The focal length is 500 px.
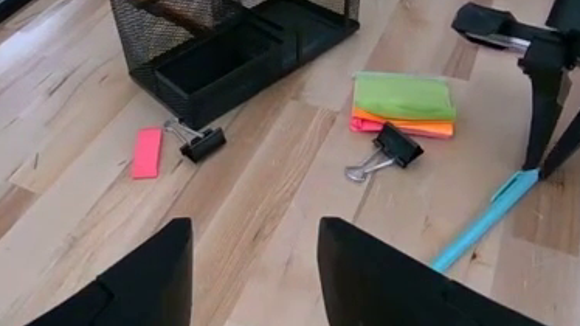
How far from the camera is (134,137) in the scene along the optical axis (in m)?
0.41

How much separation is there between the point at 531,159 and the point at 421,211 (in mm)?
90

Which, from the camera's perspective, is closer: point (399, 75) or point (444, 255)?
point (444, 255)

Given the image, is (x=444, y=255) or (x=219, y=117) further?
(x=219, y=117)

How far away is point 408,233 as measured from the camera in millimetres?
350

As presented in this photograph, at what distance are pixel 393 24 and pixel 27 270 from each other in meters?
0.41

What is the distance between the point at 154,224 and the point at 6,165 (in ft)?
0.48

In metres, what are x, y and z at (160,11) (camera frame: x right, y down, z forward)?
(-0.102, -0.119, 0.383)

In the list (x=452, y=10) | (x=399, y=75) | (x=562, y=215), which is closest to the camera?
(x=562, y=215)

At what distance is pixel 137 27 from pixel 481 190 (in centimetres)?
29.0

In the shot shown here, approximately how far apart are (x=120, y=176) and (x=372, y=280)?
0.33 metres

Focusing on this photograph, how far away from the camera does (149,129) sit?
1.335 ft

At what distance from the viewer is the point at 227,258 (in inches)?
13.11

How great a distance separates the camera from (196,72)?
1.453 feet

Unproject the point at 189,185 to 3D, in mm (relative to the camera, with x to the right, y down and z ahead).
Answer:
(-77, 17, 374)

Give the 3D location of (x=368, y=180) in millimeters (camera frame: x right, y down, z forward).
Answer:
(55, 13, 381)

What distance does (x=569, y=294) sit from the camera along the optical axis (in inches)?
12.75

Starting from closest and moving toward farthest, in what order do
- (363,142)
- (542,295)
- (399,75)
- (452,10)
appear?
(542,295), (363,142), (399,75), (452,10)

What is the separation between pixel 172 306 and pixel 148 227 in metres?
0.28

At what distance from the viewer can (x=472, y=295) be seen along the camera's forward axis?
7.4 cm

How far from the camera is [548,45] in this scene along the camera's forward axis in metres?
0.35

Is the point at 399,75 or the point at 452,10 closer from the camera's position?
the point at 399,75

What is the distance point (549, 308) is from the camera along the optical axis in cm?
31.7
